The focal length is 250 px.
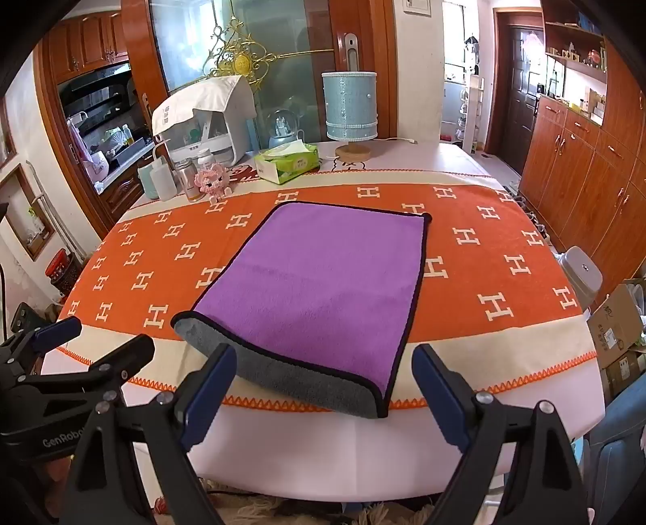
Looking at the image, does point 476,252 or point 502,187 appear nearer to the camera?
point 476,252

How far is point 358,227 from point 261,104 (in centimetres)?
62.1

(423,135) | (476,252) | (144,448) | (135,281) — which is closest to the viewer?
(144,448)

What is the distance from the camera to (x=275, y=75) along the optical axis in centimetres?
58.6

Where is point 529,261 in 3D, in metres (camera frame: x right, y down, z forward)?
(0.366, -0.029, 0.325)

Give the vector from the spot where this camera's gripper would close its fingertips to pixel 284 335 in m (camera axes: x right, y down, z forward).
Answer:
(-0.049, 0.034, 0.163)

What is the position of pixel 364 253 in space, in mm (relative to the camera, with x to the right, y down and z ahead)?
(62, -37, 367)

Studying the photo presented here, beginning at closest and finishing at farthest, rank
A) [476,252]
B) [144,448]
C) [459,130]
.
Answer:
[144,448]
[476,252]
[459,130]

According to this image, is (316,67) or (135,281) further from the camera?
(316,67)

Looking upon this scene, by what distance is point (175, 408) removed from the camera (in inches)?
2.64

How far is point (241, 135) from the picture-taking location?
0.661 metres

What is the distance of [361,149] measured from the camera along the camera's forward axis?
0.613m

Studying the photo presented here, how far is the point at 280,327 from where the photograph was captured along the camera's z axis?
0.300 meters

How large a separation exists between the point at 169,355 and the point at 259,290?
0.542 ft

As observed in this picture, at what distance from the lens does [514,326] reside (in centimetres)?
26.0

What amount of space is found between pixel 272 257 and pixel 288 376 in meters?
0.195

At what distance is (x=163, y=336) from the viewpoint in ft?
1.007

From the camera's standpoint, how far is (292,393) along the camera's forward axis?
0.236 metres

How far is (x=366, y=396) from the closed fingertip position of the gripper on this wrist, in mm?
126

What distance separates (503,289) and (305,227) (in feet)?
1.114

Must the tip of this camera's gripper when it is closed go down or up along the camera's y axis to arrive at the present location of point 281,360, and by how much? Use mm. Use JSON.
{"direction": "down", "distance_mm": 57}

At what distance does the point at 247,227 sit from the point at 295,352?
27.4cm

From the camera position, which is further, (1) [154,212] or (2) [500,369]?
(1) [154,212]

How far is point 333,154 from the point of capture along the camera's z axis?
0.647 m

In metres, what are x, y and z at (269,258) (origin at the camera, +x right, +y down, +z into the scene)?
(-0.085, -0.030, 0.380)

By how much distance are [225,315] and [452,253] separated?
356 mm

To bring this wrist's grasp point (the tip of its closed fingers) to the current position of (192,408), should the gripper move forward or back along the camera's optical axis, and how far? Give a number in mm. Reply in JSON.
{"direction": "back", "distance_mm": 60}
